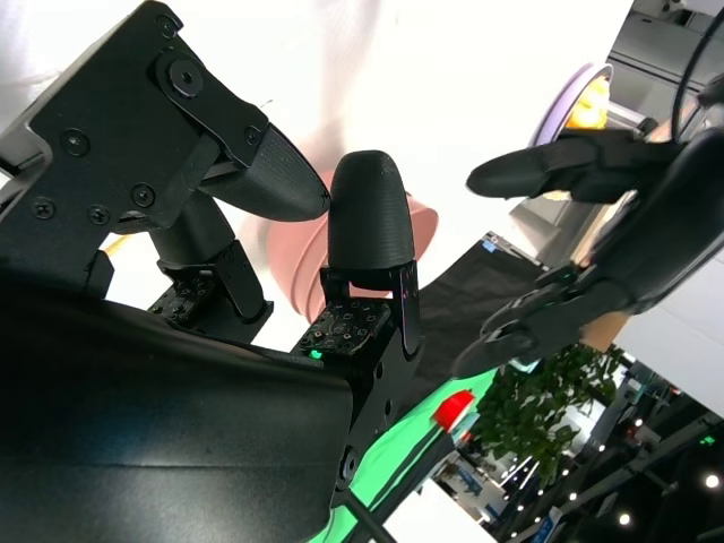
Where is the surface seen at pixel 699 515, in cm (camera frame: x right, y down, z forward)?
(308.6, 221.9, 406.9)

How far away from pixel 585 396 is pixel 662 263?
3.524 metres

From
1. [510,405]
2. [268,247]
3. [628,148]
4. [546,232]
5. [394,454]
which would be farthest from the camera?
[510,405]

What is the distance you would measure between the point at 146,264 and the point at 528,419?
11.023 ft

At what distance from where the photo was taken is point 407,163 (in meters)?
0.458

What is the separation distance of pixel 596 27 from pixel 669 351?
5.953 ft

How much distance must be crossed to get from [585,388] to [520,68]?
3.258 meters

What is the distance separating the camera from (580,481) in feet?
15.708

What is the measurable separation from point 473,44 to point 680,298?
185.6cm

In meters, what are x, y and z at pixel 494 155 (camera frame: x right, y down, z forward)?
(0.182, -0.168, 0.625)

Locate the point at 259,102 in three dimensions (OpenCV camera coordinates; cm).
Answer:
(-6.4, -10.5, 27.0)

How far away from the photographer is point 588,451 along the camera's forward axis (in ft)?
15.796

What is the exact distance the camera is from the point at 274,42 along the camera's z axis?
0.831ft

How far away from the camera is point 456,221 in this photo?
666 millimetres

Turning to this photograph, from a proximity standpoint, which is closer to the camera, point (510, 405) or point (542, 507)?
point (510, 405)

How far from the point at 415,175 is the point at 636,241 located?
29.3 centimetres

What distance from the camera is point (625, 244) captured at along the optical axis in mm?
225

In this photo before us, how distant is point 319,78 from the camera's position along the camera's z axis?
11.69 inches

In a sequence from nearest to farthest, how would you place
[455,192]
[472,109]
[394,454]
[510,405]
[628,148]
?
[628,148] → [472,109] → [455,192] → [394,454] → [510,405]

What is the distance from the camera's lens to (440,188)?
0.556 metres

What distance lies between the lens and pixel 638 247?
22.2cm

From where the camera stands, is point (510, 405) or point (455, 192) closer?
point (455, 192)

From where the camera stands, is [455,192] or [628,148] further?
[455,192]
